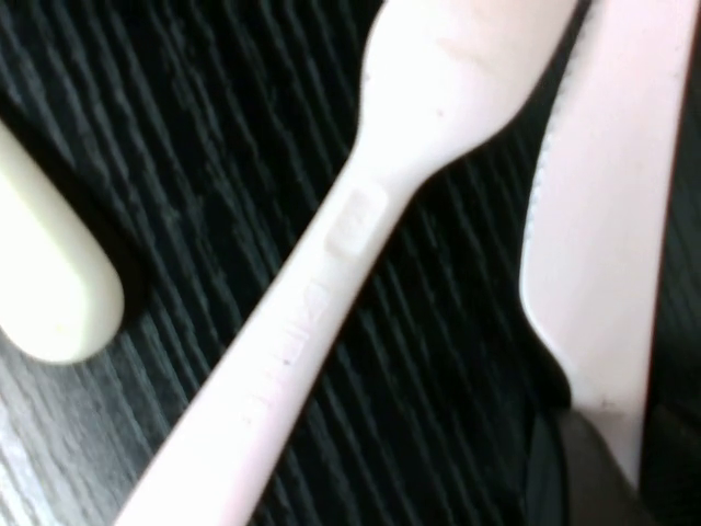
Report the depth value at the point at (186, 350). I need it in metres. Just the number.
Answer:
0.125
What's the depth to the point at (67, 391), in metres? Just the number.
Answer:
0.126
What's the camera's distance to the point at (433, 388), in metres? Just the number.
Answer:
0.125
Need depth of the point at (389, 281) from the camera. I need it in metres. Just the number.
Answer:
0.122
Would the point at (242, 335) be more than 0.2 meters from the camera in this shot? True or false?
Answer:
false
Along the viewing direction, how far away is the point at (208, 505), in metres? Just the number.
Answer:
0.123
